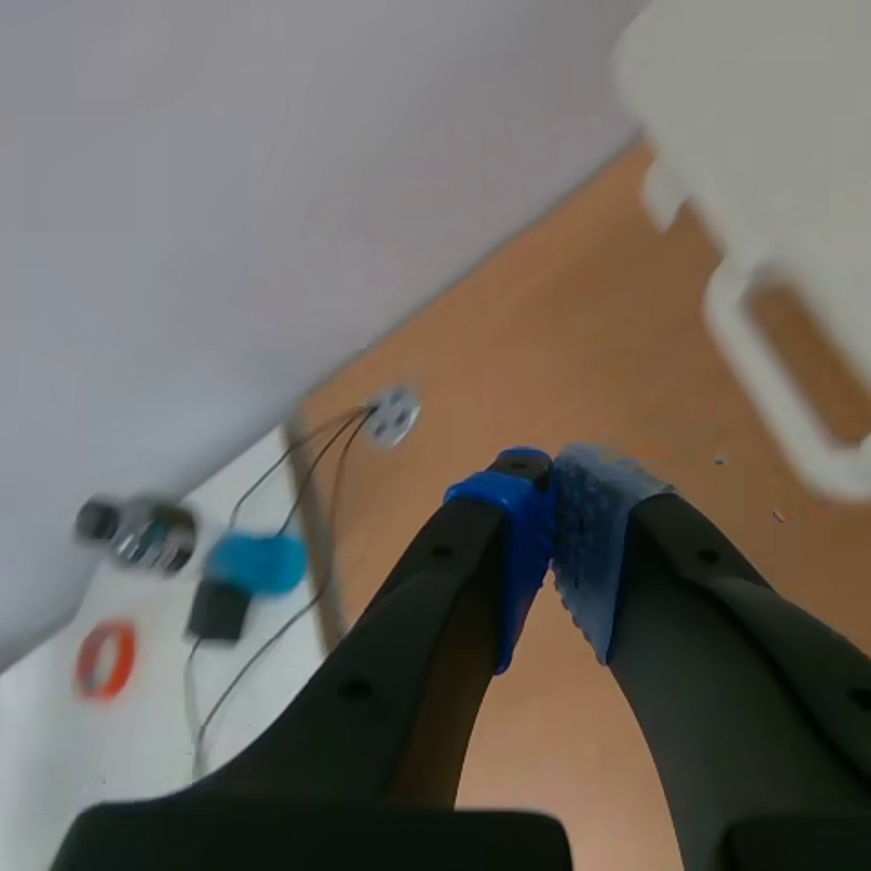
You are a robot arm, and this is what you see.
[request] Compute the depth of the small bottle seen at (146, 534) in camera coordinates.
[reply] 60.1 centimeters
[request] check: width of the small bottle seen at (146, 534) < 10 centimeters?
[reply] Yes
